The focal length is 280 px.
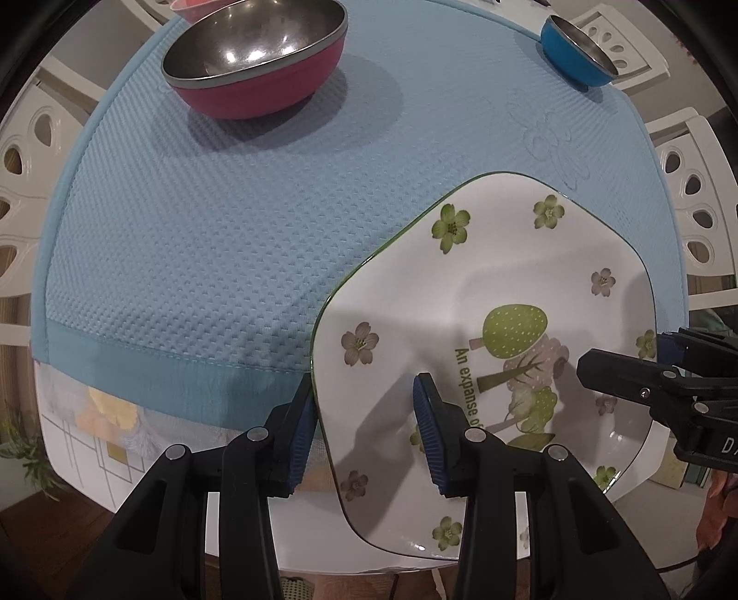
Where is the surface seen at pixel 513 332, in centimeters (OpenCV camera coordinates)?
(7.0, 1.2, 12.1)

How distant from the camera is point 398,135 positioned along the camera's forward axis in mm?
161

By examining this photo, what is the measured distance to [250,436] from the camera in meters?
0.072

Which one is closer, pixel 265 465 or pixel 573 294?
pixel 265 465

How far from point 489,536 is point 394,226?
5.81 inches

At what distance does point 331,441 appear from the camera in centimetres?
9.2

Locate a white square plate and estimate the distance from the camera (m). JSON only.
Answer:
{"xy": [484, 287], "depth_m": 0.119}

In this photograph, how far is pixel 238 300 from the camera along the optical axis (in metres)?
0.142

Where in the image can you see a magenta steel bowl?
(253, 55)

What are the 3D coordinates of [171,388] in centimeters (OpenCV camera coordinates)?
(-11.3, 4.7, 13.2)

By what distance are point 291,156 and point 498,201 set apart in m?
0.122

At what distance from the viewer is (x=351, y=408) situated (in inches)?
3.89

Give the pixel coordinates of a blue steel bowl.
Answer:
[576,50]

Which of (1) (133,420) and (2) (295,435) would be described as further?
(1) (133,420)

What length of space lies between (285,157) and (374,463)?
0.557ft

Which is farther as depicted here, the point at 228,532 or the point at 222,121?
the point at 222,121

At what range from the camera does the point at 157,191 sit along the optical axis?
0.140m

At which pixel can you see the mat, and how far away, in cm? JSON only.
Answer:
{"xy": [208, 221], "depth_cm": 14.3}

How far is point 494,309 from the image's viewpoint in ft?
0.395

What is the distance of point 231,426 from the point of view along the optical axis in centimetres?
13.5

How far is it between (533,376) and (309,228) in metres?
0.140
